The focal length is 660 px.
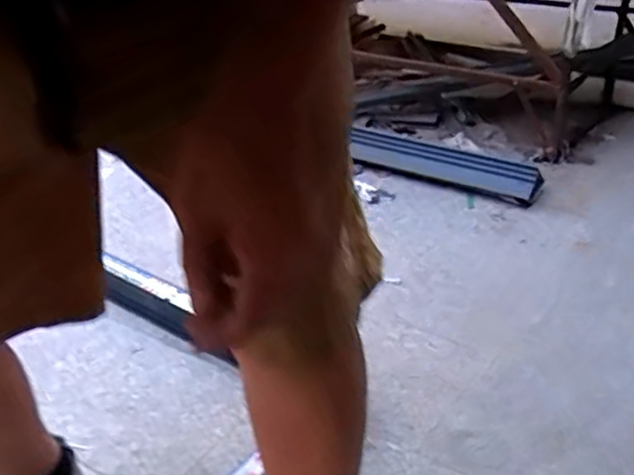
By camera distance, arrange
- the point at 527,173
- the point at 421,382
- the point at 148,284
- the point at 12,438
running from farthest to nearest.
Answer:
the point at 527,173
the point at 148,284
the point at 421,382
the point at 12,438

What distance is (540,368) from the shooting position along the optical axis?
4.010ft

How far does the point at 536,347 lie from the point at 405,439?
0.390 meters

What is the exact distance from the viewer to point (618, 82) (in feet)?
7.436

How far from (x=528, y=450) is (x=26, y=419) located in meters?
0.735

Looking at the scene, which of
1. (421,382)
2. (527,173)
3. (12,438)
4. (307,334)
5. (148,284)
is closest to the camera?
(307,334)

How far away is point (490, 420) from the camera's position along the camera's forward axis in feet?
3.607

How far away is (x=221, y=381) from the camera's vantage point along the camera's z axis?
1.224 metres

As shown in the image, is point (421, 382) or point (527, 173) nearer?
point (421, 382)

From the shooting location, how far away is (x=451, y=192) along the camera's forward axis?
183.4 centimetres

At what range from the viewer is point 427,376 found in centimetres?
120.7

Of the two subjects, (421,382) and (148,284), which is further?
(148,284)

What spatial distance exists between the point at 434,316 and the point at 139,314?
24.41 inches

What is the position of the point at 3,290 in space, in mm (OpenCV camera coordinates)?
(-261, 48, 589)

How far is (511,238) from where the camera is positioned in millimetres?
1616

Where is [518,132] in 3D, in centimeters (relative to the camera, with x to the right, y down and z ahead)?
(64.9, -33.0, 212.2)

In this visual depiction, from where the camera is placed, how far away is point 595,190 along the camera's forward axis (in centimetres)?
185.0

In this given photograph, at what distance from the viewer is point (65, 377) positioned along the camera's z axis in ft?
4.231

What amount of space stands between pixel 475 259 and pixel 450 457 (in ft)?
2.235

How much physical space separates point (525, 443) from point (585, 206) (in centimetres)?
91.7

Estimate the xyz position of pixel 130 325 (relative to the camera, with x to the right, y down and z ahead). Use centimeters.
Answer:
(-38.3, 18.8, 142.1)

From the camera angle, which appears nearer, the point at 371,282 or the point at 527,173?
the point at 371,282

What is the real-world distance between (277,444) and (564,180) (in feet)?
4.775
